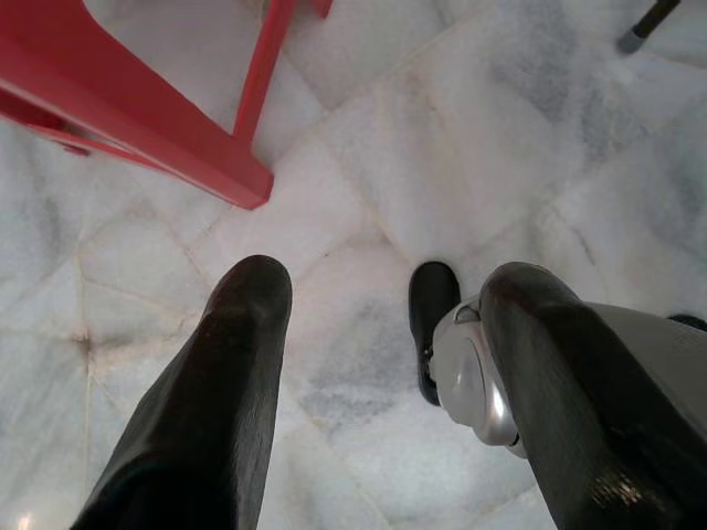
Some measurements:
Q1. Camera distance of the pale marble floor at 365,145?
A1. approx. 63.7 cm

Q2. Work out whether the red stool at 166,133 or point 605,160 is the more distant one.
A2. point 605,160

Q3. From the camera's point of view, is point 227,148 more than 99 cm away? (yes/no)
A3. no

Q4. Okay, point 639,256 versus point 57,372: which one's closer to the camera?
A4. point 639,256

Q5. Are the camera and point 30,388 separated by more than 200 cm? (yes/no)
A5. no

